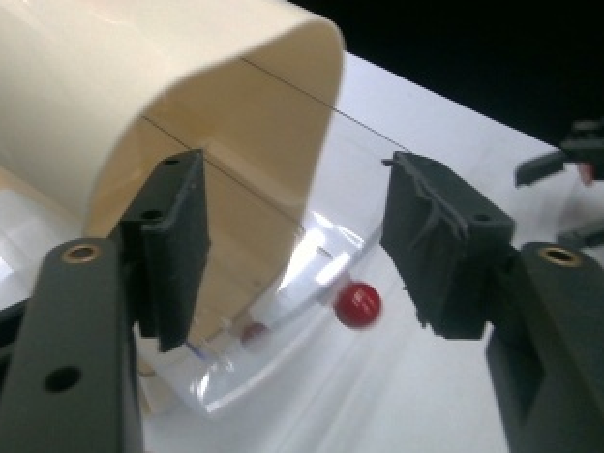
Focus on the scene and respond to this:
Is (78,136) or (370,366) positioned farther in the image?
(370,366)

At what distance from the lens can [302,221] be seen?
24.1cm

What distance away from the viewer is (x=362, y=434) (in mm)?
259

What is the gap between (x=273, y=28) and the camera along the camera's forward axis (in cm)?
12.5

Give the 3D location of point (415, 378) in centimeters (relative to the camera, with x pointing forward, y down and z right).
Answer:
(29.0, 10.3, 7.6)

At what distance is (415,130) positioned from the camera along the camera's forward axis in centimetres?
49.2

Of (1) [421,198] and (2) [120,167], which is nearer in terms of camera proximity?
(1) [421,198]

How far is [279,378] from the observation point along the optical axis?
0.271 meters

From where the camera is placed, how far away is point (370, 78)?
0.550m

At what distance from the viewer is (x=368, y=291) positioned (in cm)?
15.2

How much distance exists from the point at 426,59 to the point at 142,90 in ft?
2.590

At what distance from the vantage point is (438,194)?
9.5 centimetres

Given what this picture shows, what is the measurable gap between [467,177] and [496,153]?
0.216 ft

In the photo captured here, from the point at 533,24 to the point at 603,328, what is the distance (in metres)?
0.764

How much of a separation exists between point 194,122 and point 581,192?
16.49 inches

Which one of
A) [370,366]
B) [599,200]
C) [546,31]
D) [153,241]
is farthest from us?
[546,31]

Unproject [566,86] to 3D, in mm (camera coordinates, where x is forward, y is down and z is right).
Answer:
(695, -223, 417)

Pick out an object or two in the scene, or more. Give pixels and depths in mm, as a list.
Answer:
- cream shell (246, 109): 225 mm
